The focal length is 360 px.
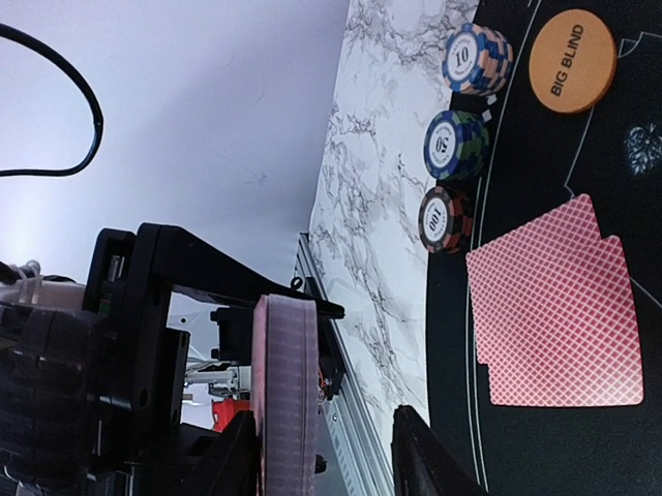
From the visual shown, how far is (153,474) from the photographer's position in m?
0.099

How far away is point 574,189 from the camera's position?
0.121 m

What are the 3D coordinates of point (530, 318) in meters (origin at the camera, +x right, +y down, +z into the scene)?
(0.095, 0.034, 0.142)

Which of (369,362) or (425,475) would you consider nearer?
(425,475)

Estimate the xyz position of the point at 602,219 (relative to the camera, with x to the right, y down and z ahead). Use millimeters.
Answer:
(108, -10, 108)

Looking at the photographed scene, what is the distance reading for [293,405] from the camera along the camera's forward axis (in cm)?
8.9

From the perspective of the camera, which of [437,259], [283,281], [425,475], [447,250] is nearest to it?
[425,475]

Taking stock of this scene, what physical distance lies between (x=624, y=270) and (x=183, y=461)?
0.175 m

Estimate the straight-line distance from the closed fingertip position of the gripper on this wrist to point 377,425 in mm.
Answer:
242

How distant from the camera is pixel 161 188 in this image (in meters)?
0.577

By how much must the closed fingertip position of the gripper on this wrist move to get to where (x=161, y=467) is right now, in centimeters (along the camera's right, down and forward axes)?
(-5.8, 2.7, 0.7)

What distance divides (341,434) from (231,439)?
14.00 inches

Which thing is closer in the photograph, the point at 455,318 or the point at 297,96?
the point at 455,318

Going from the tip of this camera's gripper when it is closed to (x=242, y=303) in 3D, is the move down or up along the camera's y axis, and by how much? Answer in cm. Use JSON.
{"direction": "up", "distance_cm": 2.9}

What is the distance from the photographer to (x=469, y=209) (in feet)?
0.623

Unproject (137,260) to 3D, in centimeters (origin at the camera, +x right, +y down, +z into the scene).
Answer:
(-6.8, 0.6, 11.8)

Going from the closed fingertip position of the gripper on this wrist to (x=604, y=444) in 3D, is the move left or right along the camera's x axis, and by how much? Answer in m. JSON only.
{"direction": "right", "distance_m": 0.107}

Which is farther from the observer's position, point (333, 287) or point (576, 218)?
point (333, 287)

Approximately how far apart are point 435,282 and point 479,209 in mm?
61

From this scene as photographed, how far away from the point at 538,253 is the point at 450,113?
8.9cm

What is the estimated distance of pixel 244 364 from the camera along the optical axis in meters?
0.434

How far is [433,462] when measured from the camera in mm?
63

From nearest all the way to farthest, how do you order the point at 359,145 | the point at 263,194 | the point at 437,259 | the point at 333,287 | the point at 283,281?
the point at 437,259 < the point at 359,145 < the point at 333,287 < the point at 263,194 < the point at 283,281

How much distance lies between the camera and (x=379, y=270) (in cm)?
32.0

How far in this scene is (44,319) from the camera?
0.045 m

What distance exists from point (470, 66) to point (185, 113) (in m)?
0.472

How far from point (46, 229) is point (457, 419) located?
2.496ft
